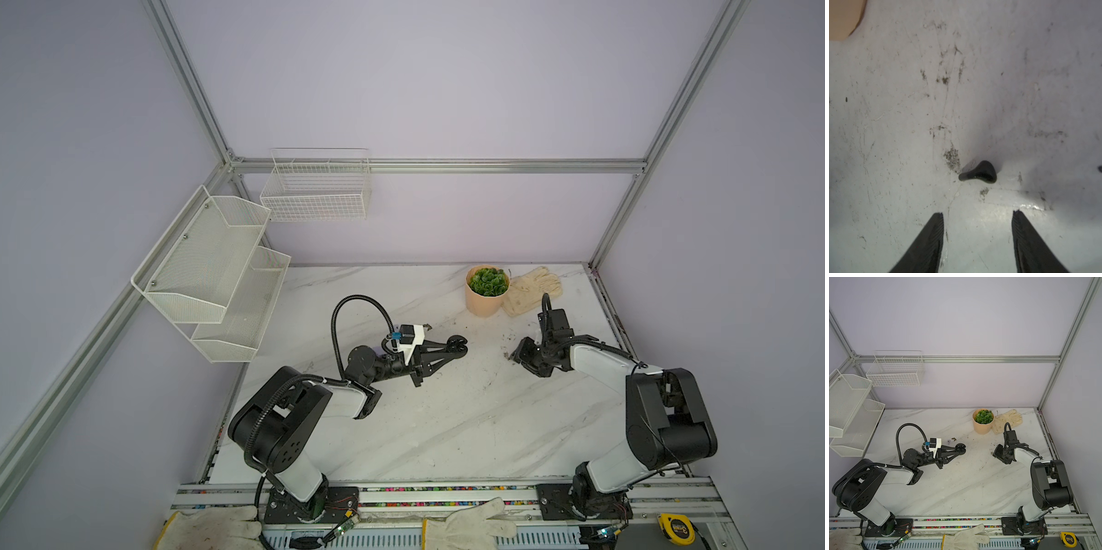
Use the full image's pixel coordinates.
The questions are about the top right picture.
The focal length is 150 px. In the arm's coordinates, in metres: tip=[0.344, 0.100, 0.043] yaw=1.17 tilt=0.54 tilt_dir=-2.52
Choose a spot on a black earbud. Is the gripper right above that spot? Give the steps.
Black earbud: at (979, 172)
Spot straight below the gripper: (990, 194)
Gap right in the picture ~ -0.007 m
Gap up in the picture ~ 0.017 m
Picture right, in the arm's axes = (cos(yaw), sin(yaw)) = (cos(1.17), sin(1.17)) = (0.390, 0.921)
Picture up, in the arm's axes = (-sin(yaw), cos(yaw)) = (-0.921, 0.390)
Move = gap right * picture right + gap up * picture up = -0.007 * (0.390, 0.921) + 0.017 * (-0.921, 0.390) = (-0.018, 0.000) m
Goal = tip + move = (0.344, 0.100) + (-0.018, 0.000) = (0.326, 0.100) m
Length of the move = sqrt((-0.018)**2 + 0.000**2) = 0.018 m
Lined up (within 0.02 m)? 0.018 < 0.02, so yes
